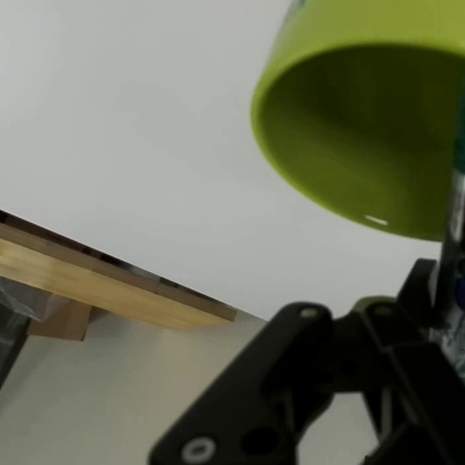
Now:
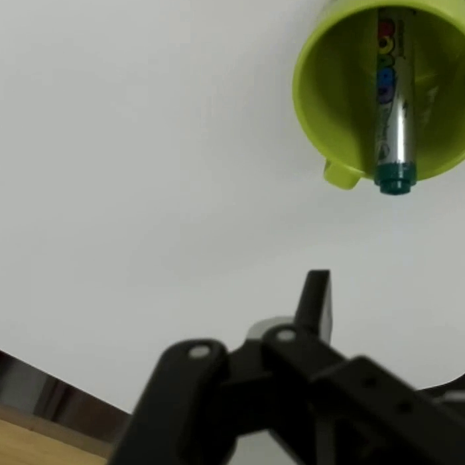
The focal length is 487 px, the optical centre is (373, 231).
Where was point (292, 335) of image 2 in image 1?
on the gripper
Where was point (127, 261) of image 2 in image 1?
[182, 202]
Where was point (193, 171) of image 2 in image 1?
[222, 131]
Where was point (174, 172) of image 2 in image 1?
[202, 130]
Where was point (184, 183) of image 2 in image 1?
[217, 141]
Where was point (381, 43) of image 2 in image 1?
moved
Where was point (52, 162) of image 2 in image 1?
[78, 117]
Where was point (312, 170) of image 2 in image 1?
hidden
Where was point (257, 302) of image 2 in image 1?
[319, 244]
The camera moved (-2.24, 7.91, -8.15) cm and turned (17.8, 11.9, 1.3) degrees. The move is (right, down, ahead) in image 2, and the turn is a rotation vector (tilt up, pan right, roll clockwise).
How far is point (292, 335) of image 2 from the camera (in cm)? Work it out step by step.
In image 1: it moves with the camera, so can't triangulate
Depth by eye ≈ 11.6 cm
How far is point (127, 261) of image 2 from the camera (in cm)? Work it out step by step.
In image 1: (182, 202)
Lens distortion: small
Without the rotation = (182, 202) rotated by (-17.8, -11.9, -1.3) degrees = (44, 369)
Parallax in y = 369 - 261 = 108 px
Pixels from centre = 369 - 231 = 138 px
Depth = (focal length · move down - pixels from centre · move ahead) / parallax = (487 · 7.91 - 138 · (-8.15)) / 108 = (3852.17 - (-1124.7)) / 108 = 4976.87 / 108 = 46.1 cm
